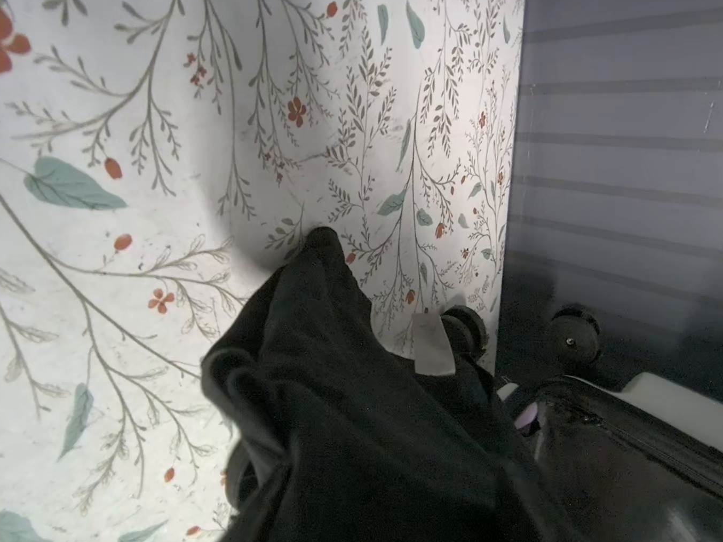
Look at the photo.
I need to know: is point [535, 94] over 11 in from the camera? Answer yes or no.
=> yes
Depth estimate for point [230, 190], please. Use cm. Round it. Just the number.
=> 21
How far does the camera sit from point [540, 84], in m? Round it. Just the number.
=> 0.46
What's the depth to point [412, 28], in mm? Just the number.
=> 283
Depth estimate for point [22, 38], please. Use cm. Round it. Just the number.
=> 14
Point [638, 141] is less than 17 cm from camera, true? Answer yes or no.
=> no
